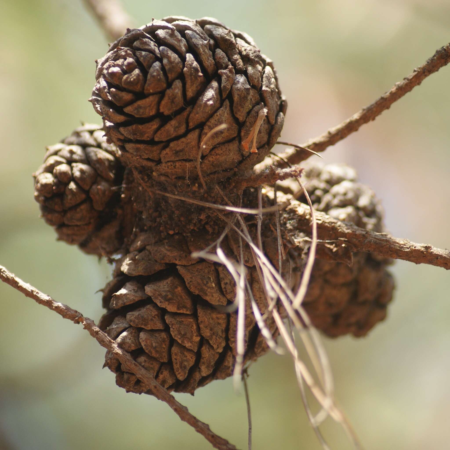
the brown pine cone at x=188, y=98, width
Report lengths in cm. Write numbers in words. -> five centimetres
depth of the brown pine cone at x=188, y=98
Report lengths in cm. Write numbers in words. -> fifteen centimetres
